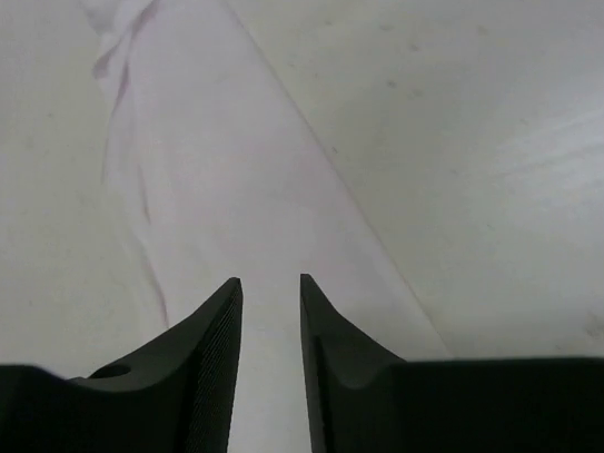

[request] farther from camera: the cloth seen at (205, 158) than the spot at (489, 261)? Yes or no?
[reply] yes
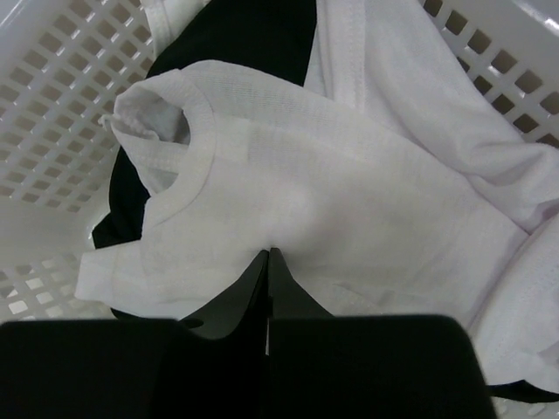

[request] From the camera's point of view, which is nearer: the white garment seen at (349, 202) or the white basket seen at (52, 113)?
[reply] Between the white garment seen at (349, 202) and the white basket seen at (52, 113), the lens is nearest to the white garment.
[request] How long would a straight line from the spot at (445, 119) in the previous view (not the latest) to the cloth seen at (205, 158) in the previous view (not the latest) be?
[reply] The spot at (445, 119) in the previous view (not the latest) and the cloth seen at (205, 158) in the previous view (not the latest) sit about 15.1 cm from each other.
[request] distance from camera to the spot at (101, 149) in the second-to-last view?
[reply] The range from the camera to the spot at (101, 149) in the second-to-last view is 34.0 cm.
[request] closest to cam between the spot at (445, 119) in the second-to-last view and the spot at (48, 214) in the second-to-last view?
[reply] Of the spot at (48, 214) in the second-to-last view and the spot at (445, 119) in the second-to-last view, the one nearer the lens is the spot at (445, 119) in the second-to-last view.
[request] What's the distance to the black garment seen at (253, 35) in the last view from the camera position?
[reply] The z-distance from the camera to the black garment seen at (253, 35) in the last view is 14.4 cm.
